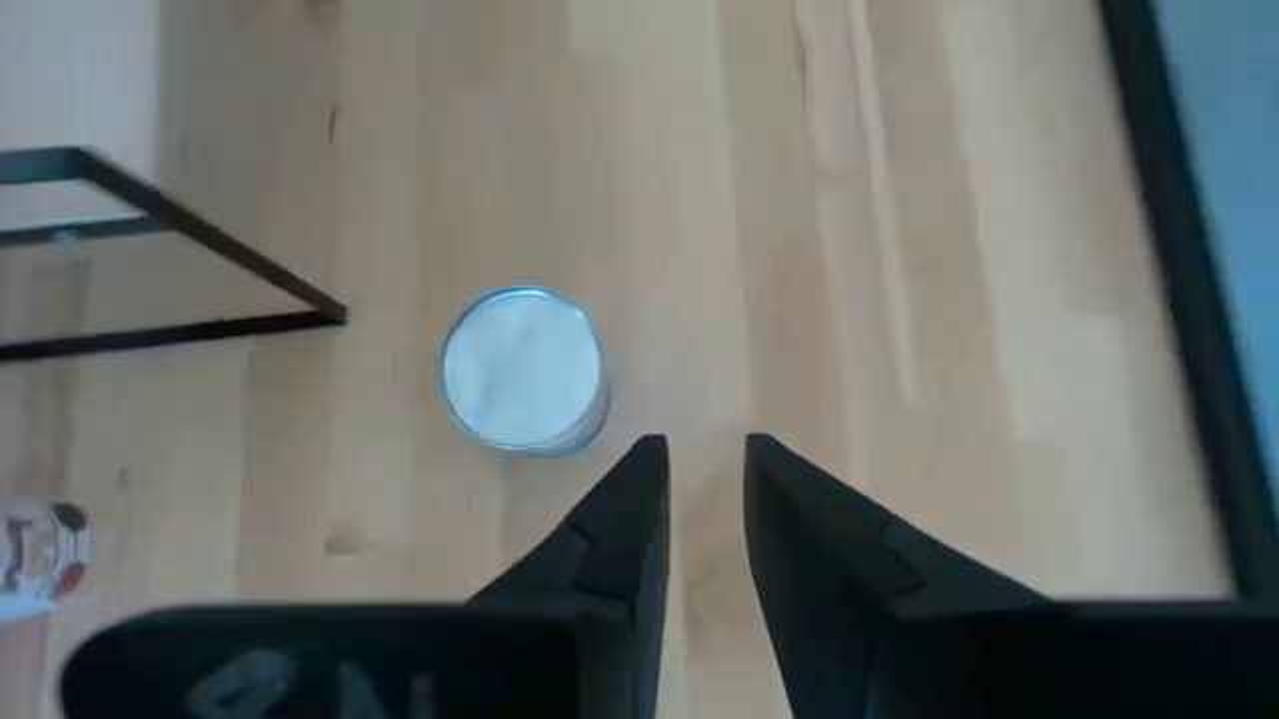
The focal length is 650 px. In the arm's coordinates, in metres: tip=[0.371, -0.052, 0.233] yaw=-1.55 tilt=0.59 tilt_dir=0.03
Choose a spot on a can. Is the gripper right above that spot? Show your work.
Can: pixel (522, 362)
Where the gripper would land: (666, 491)
Gap right in the image: about -0.061 m
Gap up in the image: about 0.051 m
Image right, in the arm's axes = (cos(yaw), sin(yaw)) = (cos(-1.55), sin(-1.55)) = (0.021, -1.000)
Image up, in the arm's axes = (-sin(yaw), cos(yaw)) = (1.000, 0.021)
Move = gap right * image right + gap up * image up = -0.061 * (0.021, -1.000) + 0.051 * (1.000, 0.021) = (0.050, 0.062) m
New position = tip + move = (0.371, -0.052) + (0.050, 0.062) = (0.421, 0.010) m
Distance to move = sqrt(0.050^2 + 0.062^2) = 0.080 m
Lined up (within 0.02 m)? 0.080 >= 0.02, so no
